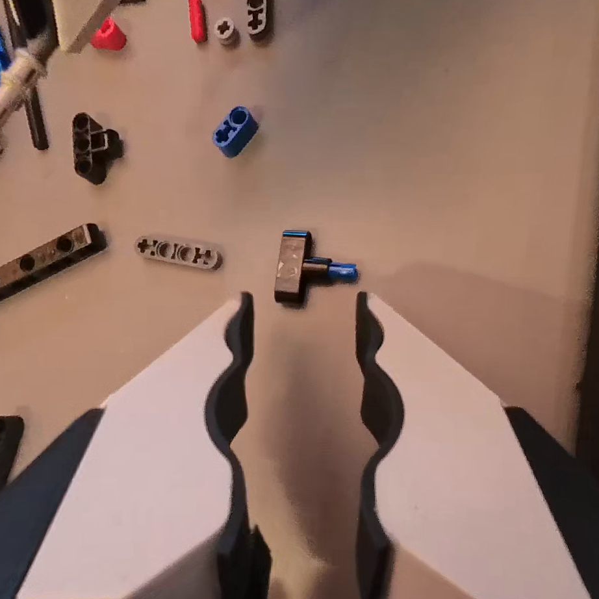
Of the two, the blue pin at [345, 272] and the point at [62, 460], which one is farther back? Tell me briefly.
The blue pin at [345, 272] lies farther out.

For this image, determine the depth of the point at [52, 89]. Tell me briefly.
The camera is 21.0 cm from the point at [52, 89].

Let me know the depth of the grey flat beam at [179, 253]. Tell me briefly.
17.8 cm from the camera.

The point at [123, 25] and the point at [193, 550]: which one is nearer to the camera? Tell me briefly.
Pretty sure it's the point at [193, 550].

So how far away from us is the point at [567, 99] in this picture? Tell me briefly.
Maybe 15.8 cm.

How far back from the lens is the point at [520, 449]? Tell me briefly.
Roughly 8.1 cm.

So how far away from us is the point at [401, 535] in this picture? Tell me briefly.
I'd say 6.7 cm.

